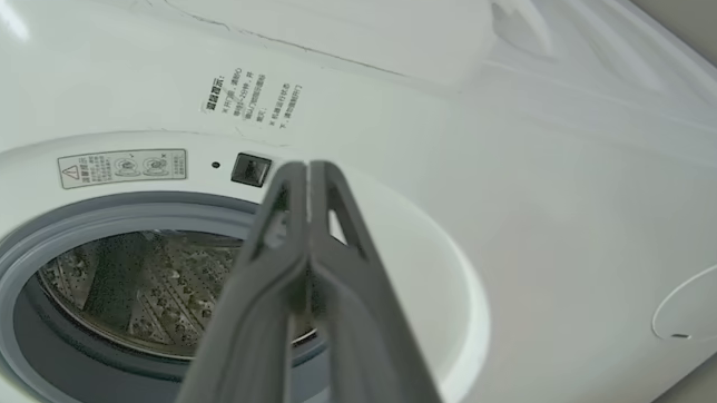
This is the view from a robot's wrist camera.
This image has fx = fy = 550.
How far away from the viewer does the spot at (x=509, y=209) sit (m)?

0.372 m

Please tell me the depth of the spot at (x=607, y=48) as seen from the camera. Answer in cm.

50.6 cm

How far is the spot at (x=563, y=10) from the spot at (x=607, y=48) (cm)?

8.5 cm

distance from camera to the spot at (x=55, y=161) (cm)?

32.6 cm

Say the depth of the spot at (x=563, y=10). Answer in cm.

56.7 cm

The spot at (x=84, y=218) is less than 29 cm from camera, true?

no

